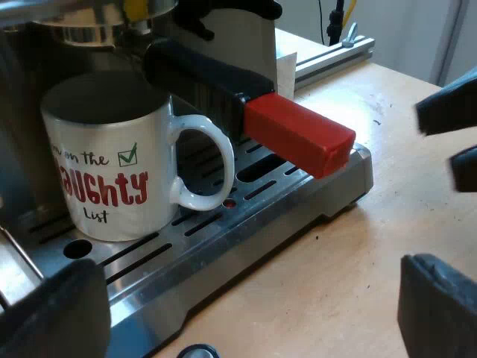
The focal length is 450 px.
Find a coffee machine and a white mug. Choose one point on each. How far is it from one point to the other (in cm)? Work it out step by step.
Coffee machine: pixel (159, 275), depth ≈ 29.7 cm
White mug: pixel (113, 130), depth ≈ 26.7 cm
Offset in the image plane ≈ 9.4 cm
Depth offset = 29.7 - 26.7 = 3.0 cm
Distance = sqrt(offset in the image plane^2 + depth offset^2) = sqrt(9.4^2 + 3.0^2) = 9.9 cm
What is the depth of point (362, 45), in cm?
71.6
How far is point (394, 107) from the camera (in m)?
0.61
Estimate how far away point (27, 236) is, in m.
0.32
